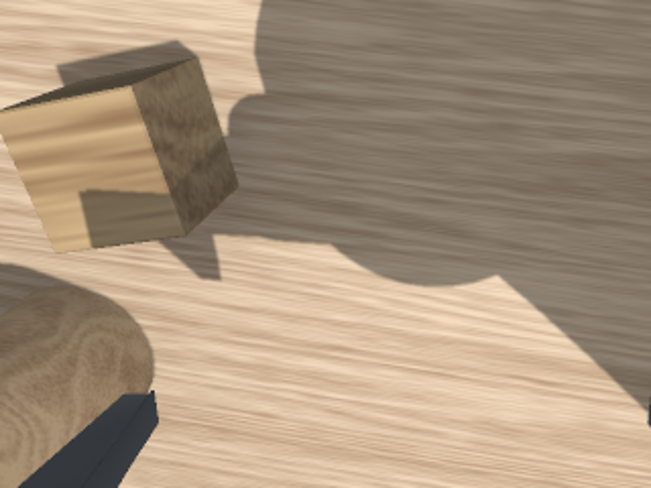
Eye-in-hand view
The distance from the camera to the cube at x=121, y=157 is 14.5 cm.
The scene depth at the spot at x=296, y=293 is 18.7 cm.
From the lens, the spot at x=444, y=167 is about 16.1 cm away.
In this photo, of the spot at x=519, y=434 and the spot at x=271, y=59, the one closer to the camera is the spot at x=271, y=59.
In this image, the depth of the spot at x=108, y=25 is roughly 16.9 cm.
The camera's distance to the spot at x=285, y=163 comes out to 17.2 cm.
